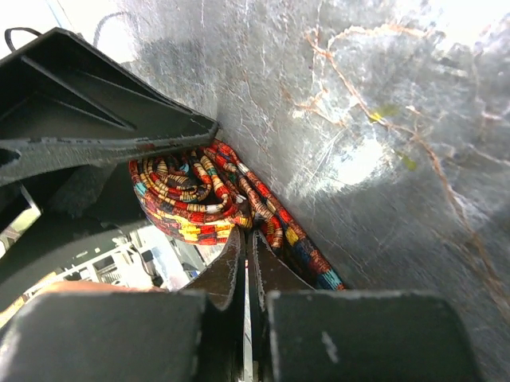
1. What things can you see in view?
I can see my black gripper, a colourful patterned bundle of fabric or cord, and a grey surface with brownish streaks.
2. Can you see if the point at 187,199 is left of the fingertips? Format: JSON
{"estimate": true}
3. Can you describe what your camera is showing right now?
My black gripper is at a bundle of patterned red, yellow and black fabric or cord, next to a shiny grey surface with brownish streaks on it.
